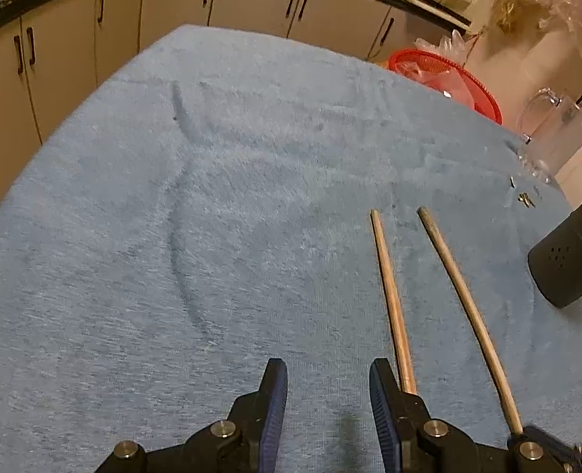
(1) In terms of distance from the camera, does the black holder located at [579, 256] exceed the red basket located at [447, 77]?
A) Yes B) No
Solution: B) No
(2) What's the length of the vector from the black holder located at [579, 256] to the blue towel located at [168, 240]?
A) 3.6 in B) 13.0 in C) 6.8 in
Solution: B) 13.0 in
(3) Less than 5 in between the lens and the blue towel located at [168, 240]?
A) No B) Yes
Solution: A) No
